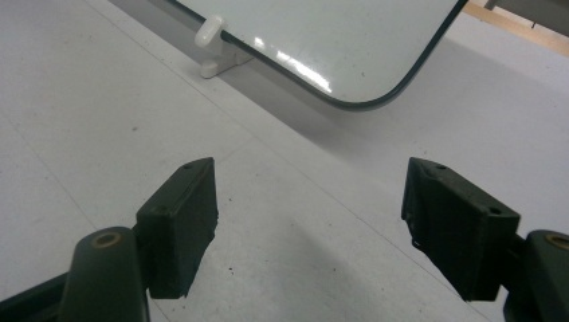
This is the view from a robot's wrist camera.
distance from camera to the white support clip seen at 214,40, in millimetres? 180 mm.
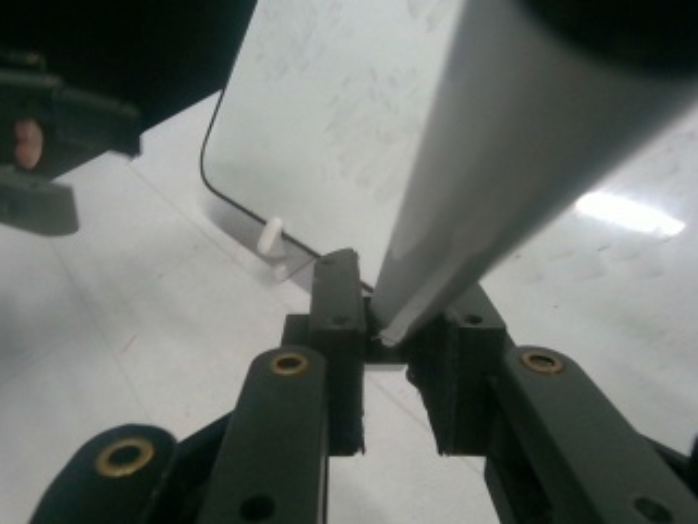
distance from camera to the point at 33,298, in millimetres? 338 mm.
